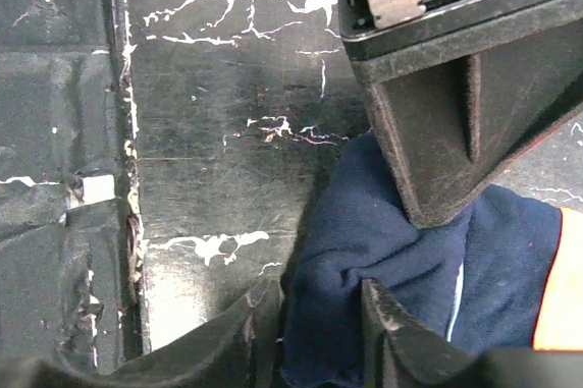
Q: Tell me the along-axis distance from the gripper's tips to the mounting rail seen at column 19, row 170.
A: 3.6 centimeters
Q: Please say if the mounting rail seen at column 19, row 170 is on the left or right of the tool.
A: Left
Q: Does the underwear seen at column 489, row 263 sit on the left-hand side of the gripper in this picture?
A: No
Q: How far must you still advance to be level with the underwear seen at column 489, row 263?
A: 1.2 centimeters
